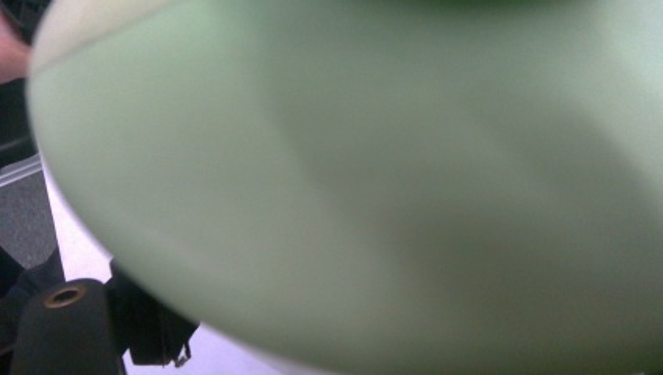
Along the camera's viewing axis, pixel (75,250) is 22.1 cm out.
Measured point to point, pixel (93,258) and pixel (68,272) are 1.6 cm apart.
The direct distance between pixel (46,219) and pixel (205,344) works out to 115.5 cm.
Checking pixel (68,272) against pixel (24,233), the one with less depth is pixel (68,272).
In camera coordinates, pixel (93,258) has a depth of 21.8 cm.
